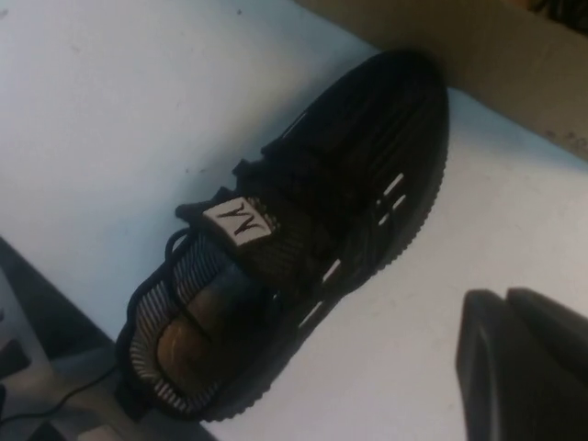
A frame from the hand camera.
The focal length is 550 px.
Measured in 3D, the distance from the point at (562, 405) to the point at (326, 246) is 0.226 metres.
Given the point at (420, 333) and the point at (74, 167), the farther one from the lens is the point at (74, 167).
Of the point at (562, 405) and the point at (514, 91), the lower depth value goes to the point at (562, 405).
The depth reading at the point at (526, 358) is 0.087 metres.
